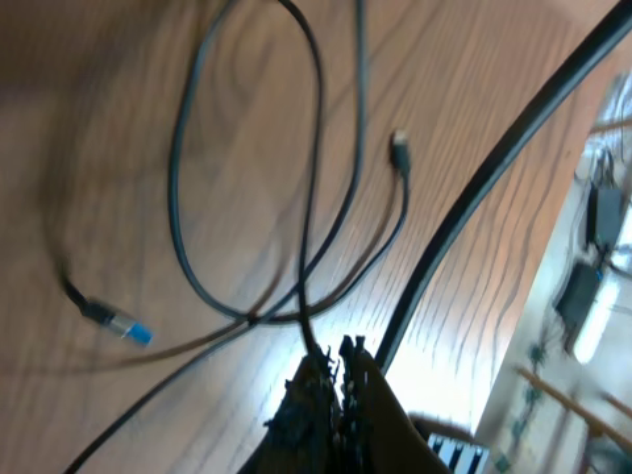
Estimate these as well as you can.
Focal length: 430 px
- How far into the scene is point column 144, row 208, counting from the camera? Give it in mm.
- About 263 mm from the camera.
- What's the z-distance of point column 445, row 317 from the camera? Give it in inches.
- Close to 13.1 in.
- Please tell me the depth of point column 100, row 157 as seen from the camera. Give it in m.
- Looks like 0.255 m.
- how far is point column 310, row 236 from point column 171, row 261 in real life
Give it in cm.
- 9.1 cm or so.
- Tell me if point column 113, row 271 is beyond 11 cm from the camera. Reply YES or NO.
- YES
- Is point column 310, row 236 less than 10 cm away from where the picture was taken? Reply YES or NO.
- NO
